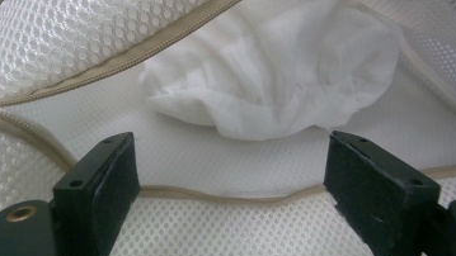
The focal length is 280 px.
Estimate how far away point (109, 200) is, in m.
0.07
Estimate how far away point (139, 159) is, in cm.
17.2
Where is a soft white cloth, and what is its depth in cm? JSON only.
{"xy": [274, 72], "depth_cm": 16.0}
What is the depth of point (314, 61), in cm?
16.8
